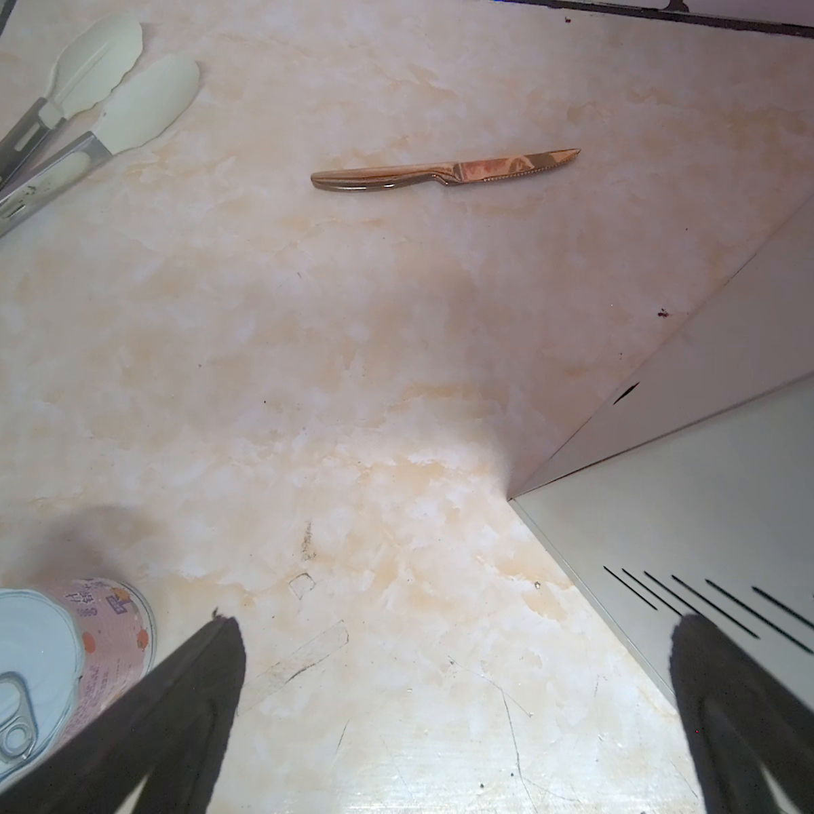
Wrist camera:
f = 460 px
Determine the axial distance between the fingertips and the copper knife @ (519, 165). Reply in plain English.
Answer: About 13.4 in.
How far should you strafe to line up with the copper knife? Reply in plain English.
Answer: My estimate is 2.3 in right.
